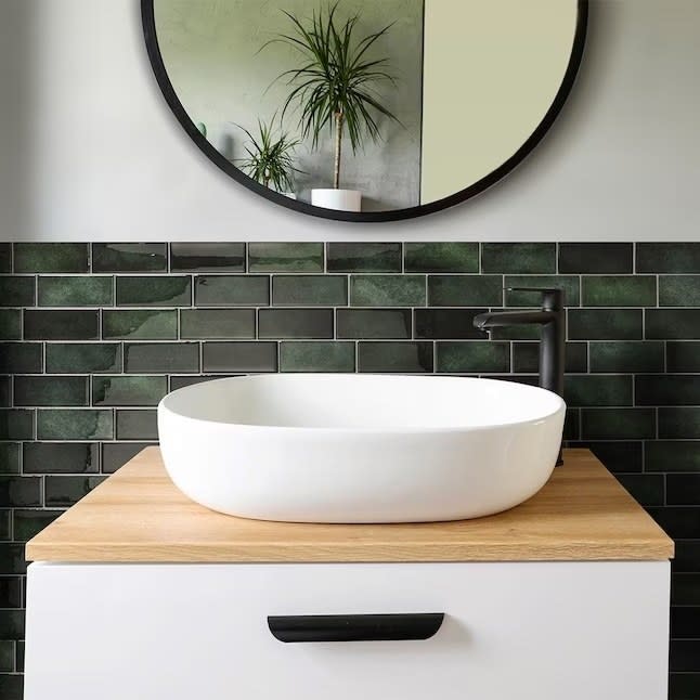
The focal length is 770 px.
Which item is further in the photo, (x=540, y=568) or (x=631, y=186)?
(x=631, y=186)

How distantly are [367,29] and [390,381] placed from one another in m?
0.70

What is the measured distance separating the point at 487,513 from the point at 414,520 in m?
0.10

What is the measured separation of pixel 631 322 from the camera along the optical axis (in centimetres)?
157

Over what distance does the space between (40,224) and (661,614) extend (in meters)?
1.31

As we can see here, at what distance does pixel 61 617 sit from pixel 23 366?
0.74m

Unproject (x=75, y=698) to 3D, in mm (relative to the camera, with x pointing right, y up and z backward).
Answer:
(-347, -440, -967)

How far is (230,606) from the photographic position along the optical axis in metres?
0.96

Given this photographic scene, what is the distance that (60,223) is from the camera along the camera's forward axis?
1.55 m

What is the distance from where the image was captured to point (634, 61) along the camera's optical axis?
1.54 meters

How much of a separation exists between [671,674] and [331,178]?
1.24 metres

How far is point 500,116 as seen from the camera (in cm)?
153

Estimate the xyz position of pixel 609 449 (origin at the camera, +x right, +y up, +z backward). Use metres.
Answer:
(0.53, -0.20, -1.58)

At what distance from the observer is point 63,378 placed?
1561 mm

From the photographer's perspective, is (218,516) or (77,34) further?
(77,34)

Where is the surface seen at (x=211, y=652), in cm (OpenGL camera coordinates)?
(-17, -38, -96)

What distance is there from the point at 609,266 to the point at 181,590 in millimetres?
1062

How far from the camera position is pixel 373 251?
1.56 metres

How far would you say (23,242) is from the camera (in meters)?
1.55

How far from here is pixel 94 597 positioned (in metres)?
0.96

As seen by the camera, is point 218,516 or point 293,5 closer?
point 218,516
